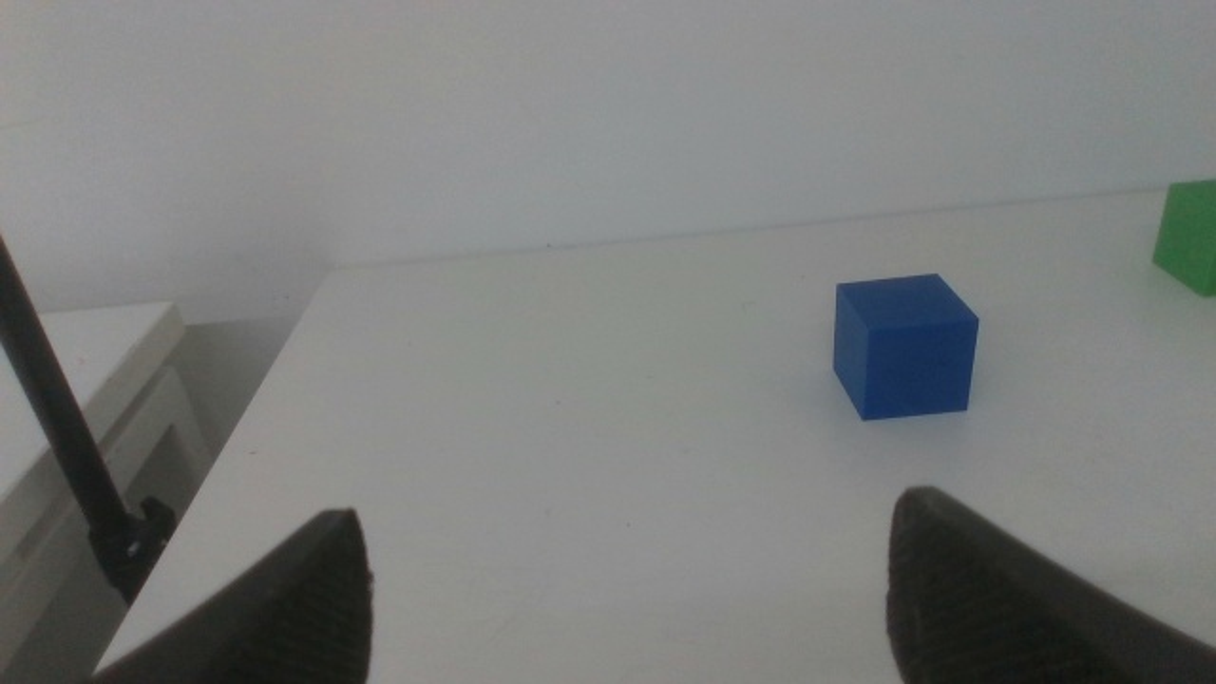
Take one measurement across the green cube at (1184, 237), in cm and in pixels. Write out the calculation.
True size ≈ 5.6 cm
Opposite edges: (1184, 183), (1184, 282)
Size in the image = 282 − 183 = 99 px
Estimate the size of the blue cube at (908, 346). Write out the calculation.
True size ≈ 6.6 cm
Opposite edges: (835, 353), (975, 340)
Size in the image = √((975 − 835)² + (353 − 340)²) = 141 px
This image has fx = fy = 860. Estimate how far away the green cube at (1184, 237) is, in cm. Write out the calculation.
Distance from the camera = focal length × true size ÷ size in the image = 860 × 5.6 ÷ 99 = 48.6 cm
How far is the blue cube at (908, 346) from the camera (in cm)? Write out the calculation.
Distance from the camera = focal length × true size ÷ size in the image = 860 × 6.6 ÷ 141 = 40.3 cm
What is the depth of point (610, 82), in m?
0.573
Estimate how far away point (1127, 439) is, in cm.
37.4
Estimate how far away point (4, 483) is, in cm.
42.8
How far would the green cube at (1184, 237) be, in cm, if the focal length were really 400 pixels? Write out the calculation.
Distance from the camera = focal length × true size ÷ size in the image = 400 × 5.6 ÷ 99 = 22.6 cm
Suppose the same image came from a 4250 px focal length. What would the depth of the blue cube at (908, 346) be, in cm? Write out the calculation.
Distance from the camera = focal length × true size ÷ size in the image = 4250 × 6.6 ÷ 141 = 198.9 cm
